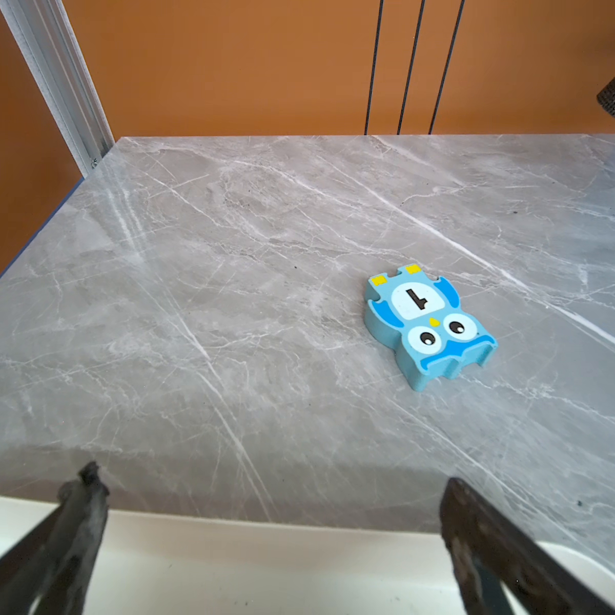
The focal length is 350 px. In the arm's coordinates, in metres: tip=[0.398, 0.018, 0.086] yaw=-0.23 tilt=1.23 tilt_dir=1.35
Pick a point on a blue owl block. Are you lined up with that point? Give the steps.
Blue owl block: pixel (418, 321)
Spot straight below the gripper: (285, 552)
Error right in the image ≈ 0.079 m
Error up in the image ≈ 0.099 m
Image right, in the arm's axes = (cos(yaw), sin(yaw)) = (cos(-0.23), sin(-0.23)) = (0.974, -0.228)
Image up, in the arm's axes = (-sin(yaw), cos(yaw)) = (0.228, 0.974)
Move = error right · image right + error up · image up = 0.079 · (0.974, -0.228) + 0.099 · (0.228, 0.974) = (0.100, 0.078) m
Target = tip + move = (0.398, 0.018) + (0.100, 0.078) = (0.498, 0.096) m
Distance to move = √(0.100² + 0.078²) = 0.127 m
Lined up (within 0.02 m)? 0.127 ≥ 0.02, so no
